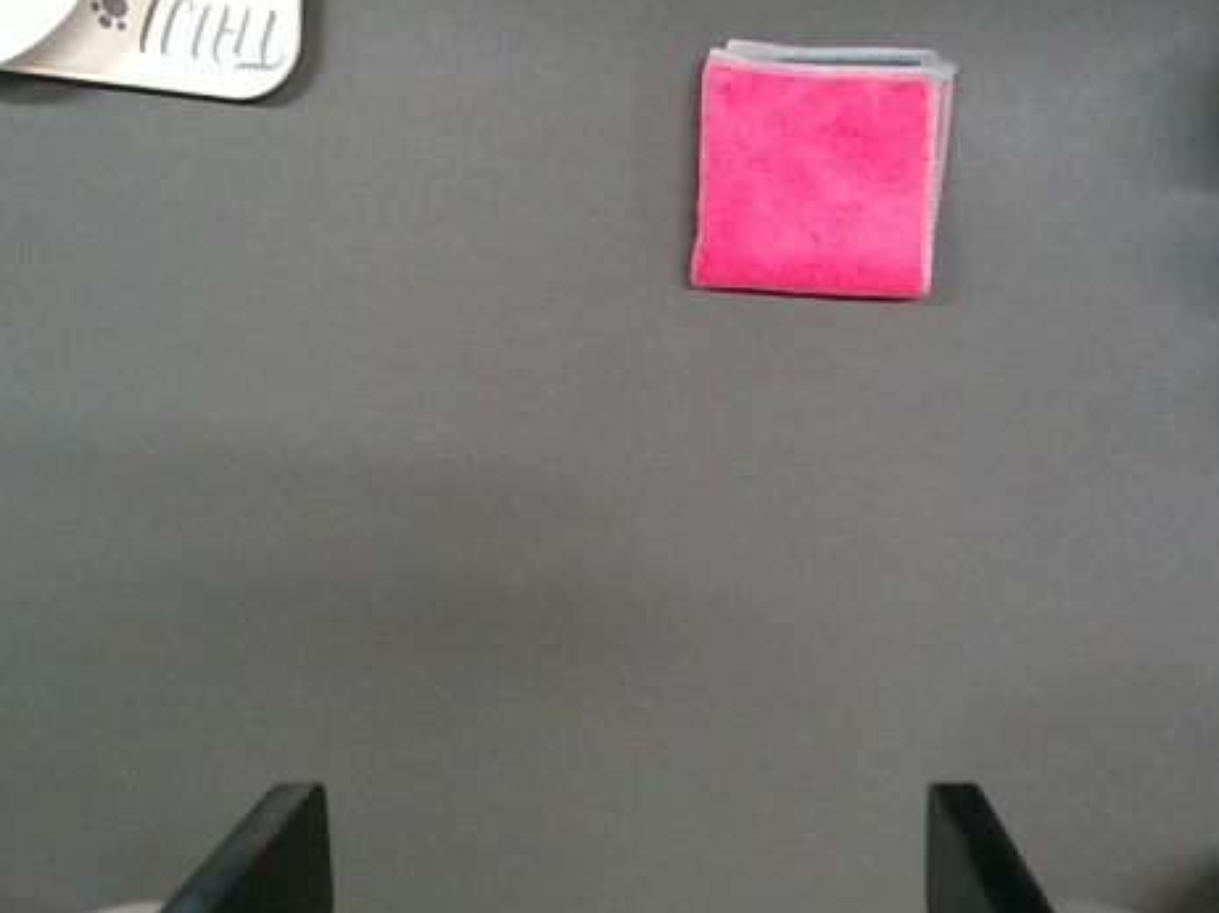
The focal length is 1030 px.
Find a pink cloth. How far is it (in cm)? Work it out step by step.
Pixel: (821, 143)
Edge pixels: (814, 295), (829, 50)
Apparent size = √((829 − 814)² + (295 − 50)²) = 245 px
True size ≈ 12.0 cm
Depth = focal length × true size ÷ apparent size = 1030 × 12.0 ÷ 245 = 50.4 cm
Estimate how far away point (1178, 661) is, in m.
0.560
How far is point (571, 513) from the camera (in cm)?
57.3
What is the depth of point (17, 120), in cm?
55.5
